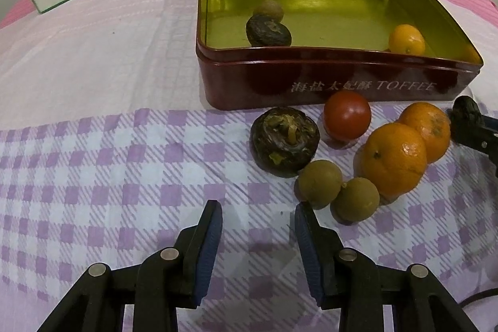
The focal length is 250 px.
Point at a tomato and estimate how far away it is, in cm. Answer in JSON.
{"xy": [347, 115], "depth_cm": 13.6}
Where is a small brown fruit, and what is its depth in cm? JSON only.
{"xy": [269, 11], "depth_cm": 18.1}
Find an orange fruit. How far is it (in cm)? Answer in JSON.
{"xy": [407, 39], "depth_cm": 16.7}
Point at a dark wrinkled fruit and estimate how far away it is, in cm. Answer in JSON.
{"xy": [466, 111], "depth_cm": 14.4}
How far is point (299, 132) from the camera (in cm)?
13.0
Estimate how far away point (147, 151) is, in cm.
14.5
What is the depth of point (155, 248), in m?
0.121
